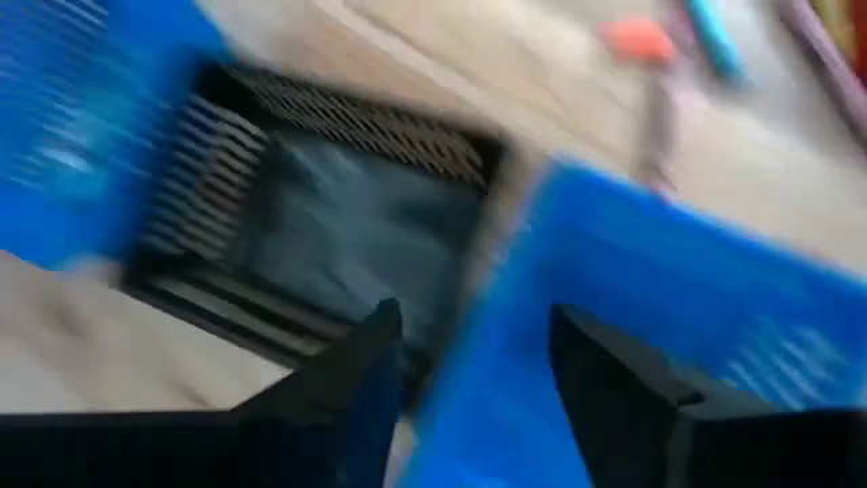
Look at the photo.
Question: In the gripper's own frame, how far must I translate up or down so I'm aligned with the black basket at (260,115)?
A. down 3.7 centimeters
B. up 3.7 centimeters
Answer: B.

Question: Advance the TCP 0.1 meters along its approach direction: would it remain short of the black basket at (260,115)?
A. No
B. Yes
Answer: B.

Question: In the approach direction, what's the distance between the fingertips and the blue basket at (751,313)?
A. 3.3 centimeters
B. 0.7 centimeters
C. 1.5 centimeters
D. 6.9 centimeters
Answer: D.

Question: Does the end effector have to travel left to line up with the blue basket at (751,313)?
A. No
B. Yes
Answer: A.

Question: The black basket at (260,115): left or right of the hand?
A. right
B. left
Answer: B.

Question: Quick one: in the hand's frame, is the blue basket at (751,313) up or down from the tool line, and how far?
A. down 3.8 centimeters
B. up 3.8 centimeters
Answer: A.

